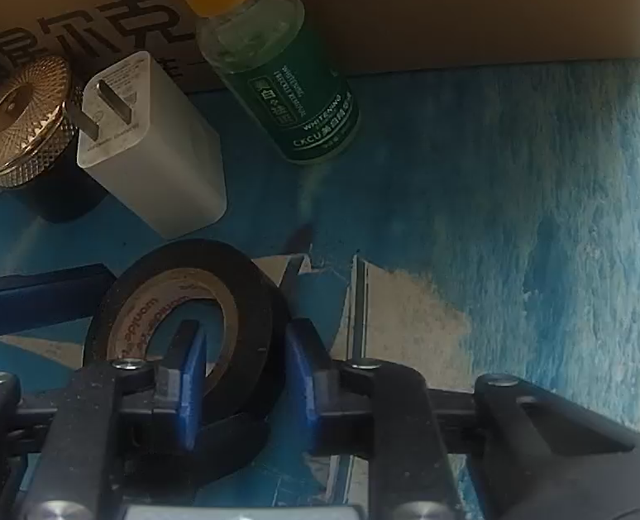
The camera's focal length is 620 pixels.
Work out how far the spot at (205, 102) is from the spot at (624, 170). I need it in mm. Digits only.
167

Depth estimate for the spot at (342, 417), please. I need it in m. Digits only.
0.099

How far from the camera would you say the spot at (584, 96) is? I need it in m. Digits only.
0.187

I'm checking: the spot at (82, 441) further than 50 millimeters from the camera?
Yes

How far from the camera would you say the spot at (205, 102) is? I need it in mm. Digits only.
253

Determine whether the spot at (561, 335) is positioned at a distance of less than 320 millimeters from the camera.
Yes

